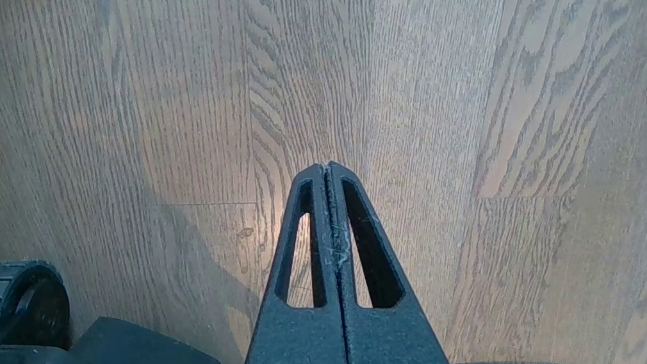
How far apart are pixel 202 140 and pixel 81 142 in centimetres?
13.6

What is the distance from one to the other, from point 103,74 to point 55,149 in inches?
4.26

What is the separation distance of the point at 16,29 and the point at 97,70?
3.28 inches

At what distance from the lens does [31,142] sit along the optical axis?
43.5 centimetres

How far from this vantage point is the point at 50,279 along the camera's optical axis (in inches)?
18.51

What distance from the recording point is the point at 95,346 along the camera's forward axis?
0.430m

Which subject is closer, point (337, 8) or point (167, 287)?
point (337, 8)

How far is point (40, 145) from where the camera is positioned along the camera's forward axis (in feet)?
1.434

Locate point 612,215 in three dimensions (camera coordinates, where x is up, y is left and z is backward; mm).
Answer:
(-40, -344, -518)

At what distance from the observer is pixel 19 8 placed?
1.260 feet

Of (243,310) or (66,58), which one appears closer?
(66,58)

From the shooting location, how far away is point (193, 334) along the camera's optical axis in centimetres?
54.9

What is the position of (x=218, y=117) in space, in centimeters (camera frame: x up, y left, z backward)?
(6.9, 11.4, -43.9)

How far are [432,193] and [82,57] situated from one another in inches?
15.93

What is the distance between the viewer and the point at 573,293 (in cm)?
55.7

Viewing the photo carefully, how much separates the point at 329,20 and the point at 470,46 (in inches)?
5.65

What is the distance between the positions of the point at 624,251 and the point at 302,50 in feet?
1.541

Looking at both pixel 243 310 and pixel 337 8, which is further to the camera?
pixel 243 310

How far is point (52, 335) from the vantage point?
46.8 centimetres

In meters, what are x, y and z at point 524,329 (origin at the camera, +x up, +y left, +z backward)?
(-0.200, -0.270, -0.572)

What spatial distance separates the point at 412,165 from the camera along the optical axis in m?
0.471
